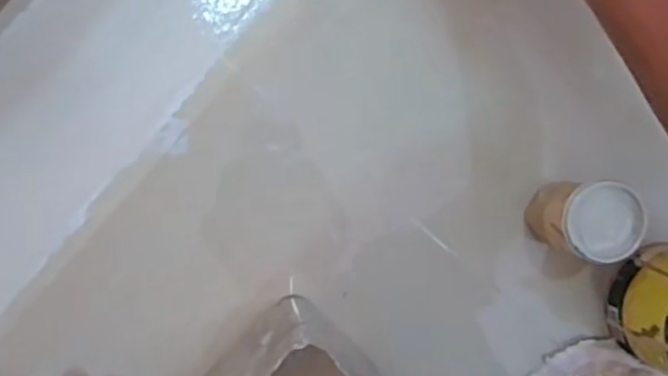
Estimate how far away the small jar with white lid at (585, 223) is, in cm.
50.7
